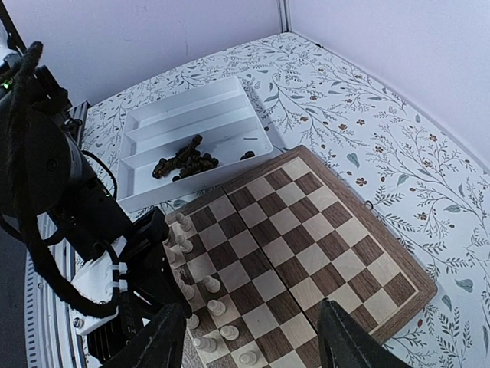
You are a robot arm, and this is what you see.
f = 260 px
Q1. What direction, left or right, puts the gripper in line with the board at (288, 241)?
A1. Right.

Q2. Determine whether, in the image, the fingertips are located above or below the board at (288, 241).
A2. Below.

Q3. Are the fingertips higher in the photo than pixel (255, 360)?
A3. Yes.

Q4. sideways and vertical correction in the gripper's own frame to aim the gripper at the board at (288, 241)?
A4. Right by 0.050m / down by 0.106m.

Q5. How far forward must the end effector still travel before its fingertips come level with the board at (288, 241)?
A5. 0.183m.

